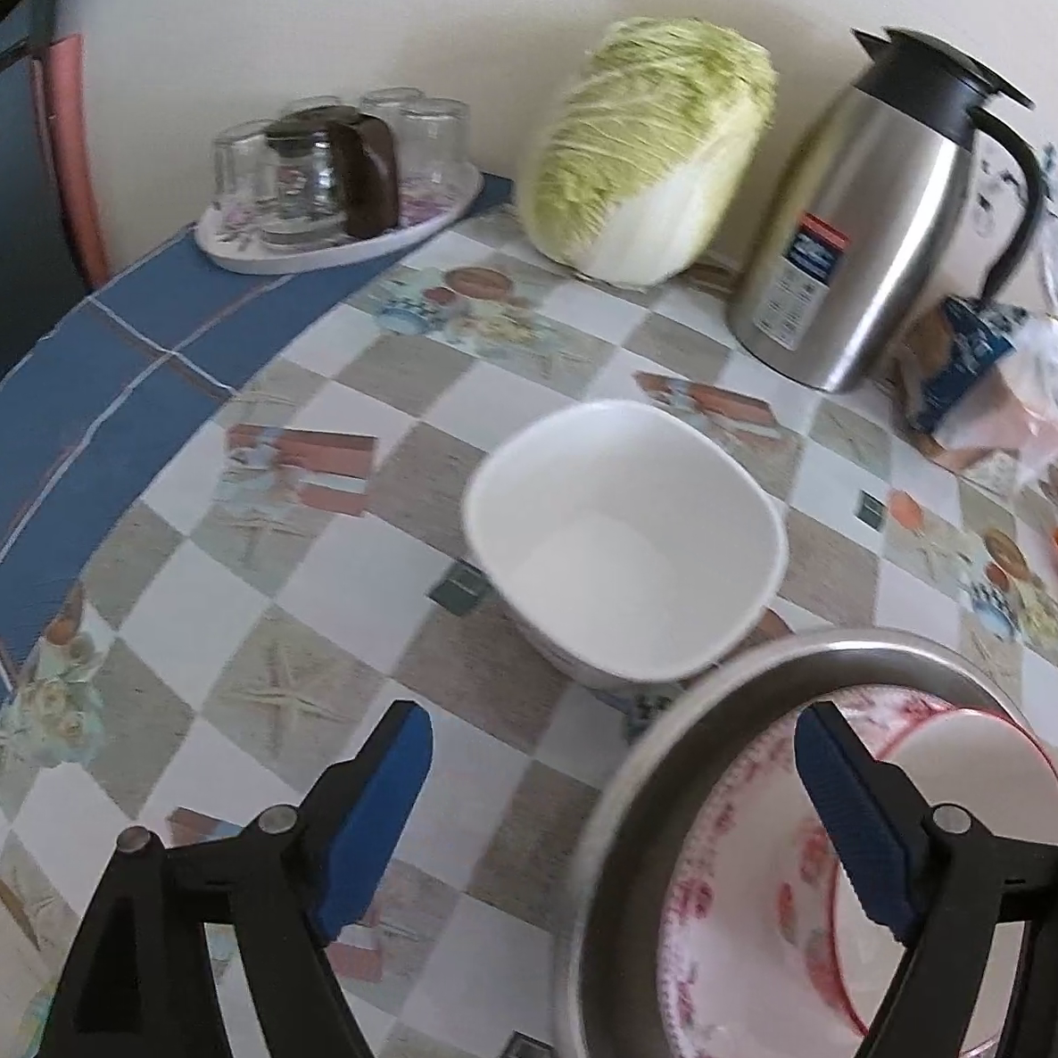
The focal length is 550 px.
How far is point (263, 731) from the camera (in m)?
0.182
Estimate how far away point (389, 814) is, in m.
0.085
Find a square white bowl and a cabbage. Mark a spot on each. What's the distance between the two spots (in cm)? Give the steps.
Square white bowl: pixel (626, 535), depth ≈ 26.3 cm
Cabbage: pixel (648, 183), depth ≈ 27.5 cm
Offset in the image plane ≈ 21.9 cm
Depth offset = 27.5 - 26.3 = 1.2 cm
Distance = √(offset in the image plane² + depth offset²) = √(21.9² + 1.2²) = 21.9 cm
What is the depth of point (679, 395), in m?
0.325
